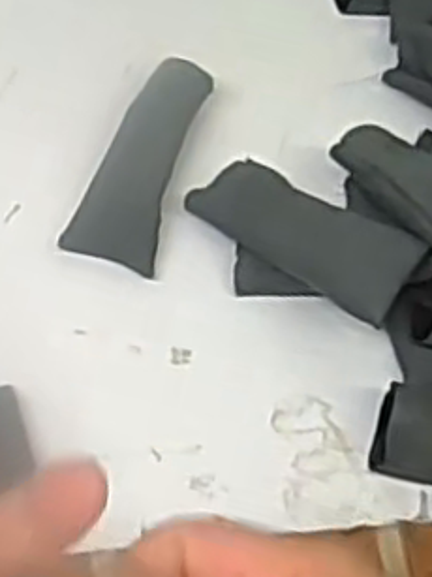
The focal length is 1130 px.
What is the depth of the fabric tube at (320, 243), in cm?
48.1
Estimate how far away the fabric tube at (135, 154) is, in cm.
51.7
